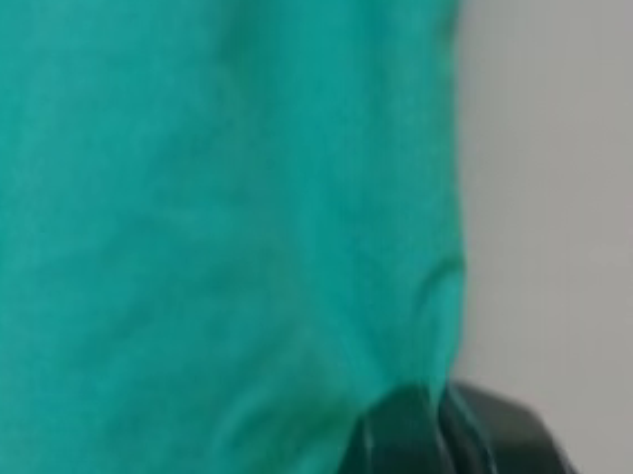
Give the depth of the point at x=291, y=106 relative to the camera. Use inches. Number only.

4.1

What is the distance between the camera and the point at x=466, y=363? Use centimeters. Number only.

10.1

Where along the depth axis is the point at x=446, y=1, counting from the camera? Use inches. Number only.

4.3

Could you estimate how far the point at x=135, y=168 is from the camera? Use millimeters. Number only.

95

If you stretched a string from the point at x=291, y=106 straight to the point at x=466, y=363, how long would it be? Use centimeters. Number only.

3.6

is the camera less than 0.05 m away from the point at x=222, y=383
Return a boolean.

False

